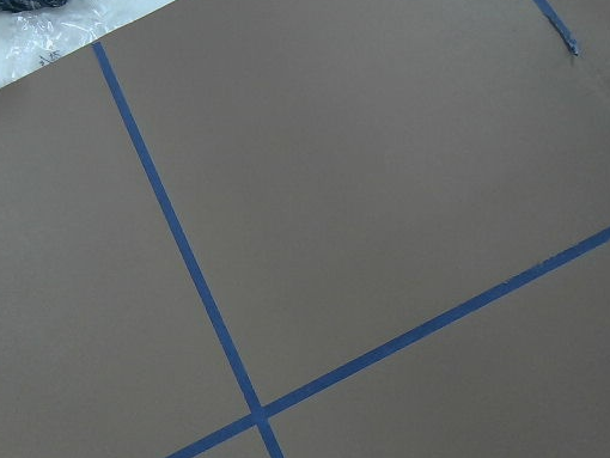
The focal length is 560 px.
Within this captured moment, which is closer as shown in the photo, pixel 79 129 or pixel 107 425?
pixel 107 425

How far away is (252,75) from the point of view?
21.11 inches

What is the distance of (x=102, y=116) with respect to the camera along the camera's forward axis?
544 millimetres

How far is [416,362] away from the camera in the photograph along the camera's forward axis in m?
0.46

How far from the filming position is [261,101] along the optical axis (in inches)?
20.85

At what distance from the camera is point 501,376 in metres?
0.45

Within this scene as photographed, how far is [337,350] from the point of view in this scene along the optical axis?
471mm

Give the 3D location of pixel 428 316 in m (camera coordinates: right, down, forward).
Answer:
(0.104, 0.073, 0.469)

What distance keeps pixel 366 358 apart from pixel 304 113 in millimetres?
230

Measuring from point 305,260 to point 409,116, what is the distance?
163 mm

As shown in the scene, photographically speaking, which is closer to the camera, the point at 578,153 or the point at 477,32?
the point at 578,153

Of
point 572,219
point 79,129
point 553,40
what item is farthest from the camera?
point 79,129

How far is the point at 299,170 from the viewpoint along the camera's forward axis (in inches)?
20.08

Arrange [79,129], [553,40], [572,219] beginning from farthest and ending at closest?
[79,129], [553,40], [572,219]

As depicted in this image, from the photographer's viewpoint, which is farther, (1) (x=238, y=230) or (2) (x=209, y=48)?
(2) (x=209, y=48)

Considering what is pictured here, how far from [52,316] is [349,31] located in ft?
1.26

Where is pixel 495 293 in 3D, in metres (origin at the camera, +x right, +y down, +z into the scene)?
(0.160, 0.054, 0.467)

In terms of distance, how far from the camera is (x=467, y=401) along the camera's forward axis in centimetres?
45.2

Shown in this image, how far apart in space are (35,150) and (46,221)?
2.96 inches

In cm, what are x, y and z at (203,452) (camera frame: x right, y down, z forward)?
(-8.3, 18.5, 46.5)

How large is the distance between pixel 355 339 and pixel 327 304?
0.04m

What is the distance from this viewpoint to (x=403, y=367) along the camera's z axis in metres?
0.46

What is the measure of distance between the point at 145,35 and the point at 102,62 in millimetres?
51
